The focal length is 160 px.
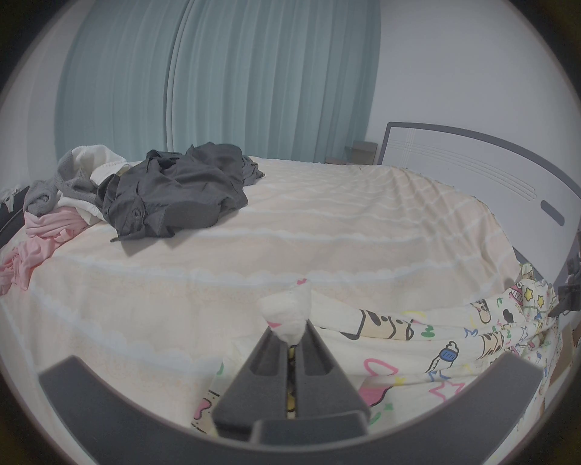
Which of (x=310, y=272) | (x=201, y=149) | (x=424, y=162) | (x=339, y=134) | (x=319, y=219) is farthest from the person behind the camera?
(x=339, y=134)

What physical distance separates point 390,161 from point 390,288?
127.9 cm

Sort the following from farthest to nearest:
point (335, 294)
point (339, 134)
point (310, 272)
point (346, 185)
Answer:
point (339, 134)
point (346, 185)
point (310, 272)
point (335, 294)

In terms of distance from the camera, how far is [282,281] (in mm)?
142

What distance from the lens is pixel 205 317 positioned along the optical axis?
100 millimetres

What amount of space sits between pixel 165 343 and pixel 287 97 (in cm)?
148.7

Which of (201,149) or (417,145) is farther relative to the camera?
(417,145)

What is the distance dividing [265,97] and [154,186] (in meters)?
1.283

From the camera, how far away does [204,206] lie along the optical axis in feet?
0.614

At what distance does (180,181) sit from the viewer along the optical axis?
0.214 metres

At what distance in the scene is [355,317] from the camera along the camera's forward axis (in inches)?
3.60

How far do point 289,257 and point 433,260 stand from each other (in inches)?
8.91

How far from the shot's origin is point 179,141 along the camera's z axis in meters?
0.982

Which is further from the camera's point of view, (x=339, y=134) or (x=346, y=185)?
(x=339, y=134)

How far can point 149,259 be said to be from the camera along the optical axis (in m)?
0.137

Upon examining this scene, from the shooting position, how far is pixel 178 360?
0.224 ft

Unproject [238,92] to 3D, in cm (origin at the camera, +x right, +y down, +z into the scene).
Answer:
(-39.0, -106.4, 90.8)

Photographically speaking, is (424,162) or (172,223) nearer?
(172,223)

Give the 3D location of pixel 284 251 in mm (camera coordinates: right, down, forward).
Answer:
(-6, 22, 180)

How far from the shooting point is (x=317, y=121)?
1175 millimetres

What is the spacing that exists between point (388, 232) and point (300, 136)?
1.277 m

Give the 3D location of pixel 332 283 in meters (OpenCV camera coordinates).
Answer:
(0.041, 0.050, 0.144)

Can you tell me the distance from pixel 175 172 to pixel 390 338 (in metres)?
0.381
